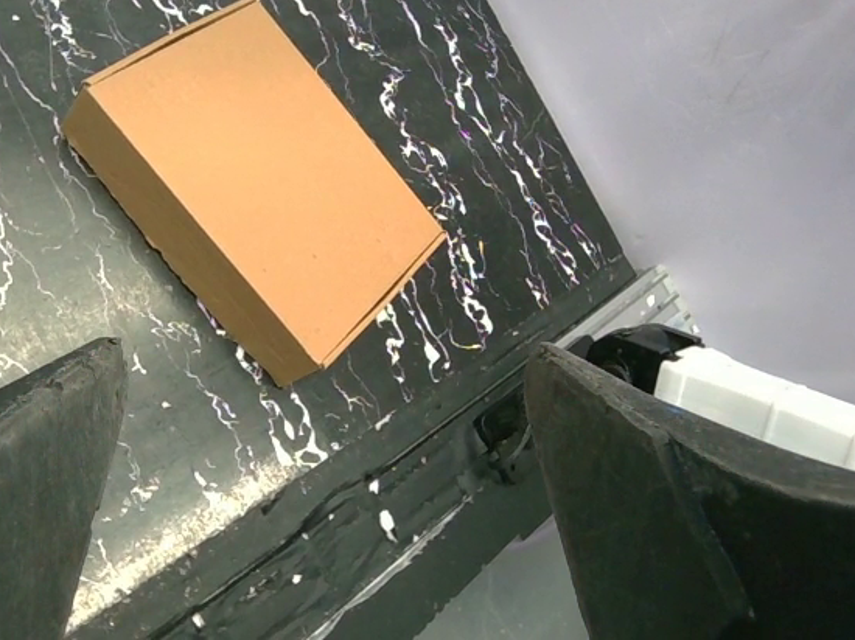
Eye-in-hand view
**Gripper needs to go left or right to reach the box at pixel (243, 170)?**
Left

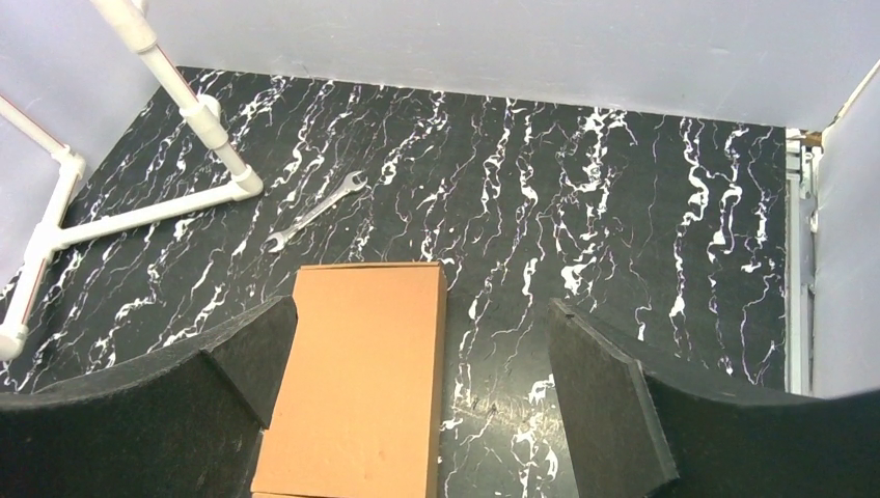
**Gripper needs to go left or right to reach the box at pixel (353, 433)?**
Left

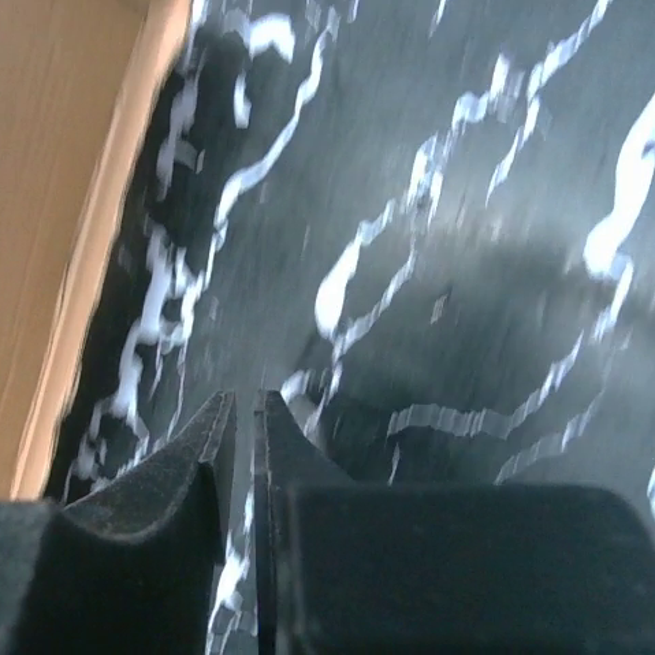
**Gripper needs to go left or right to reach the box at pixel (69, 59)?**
Left

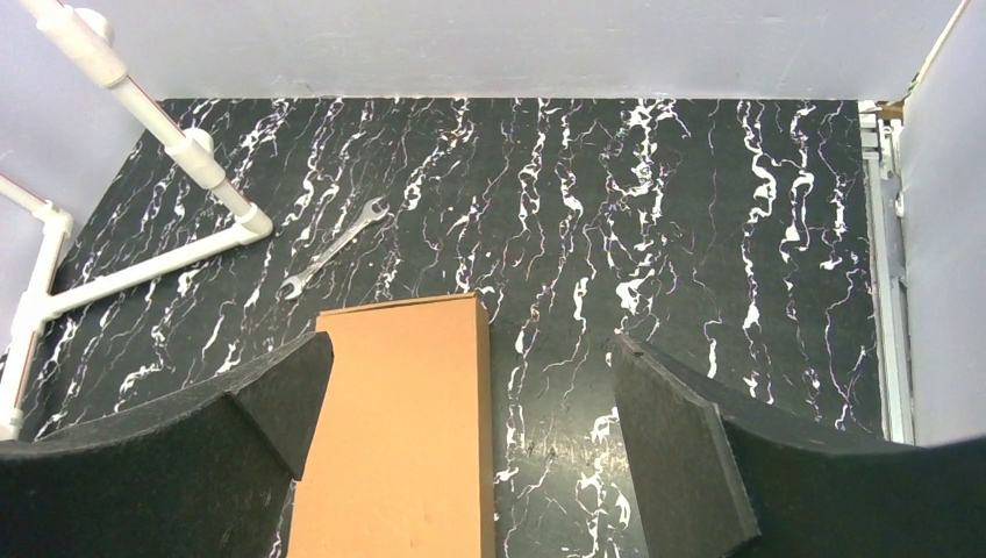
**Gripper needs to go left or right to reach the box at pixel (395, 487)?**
Left

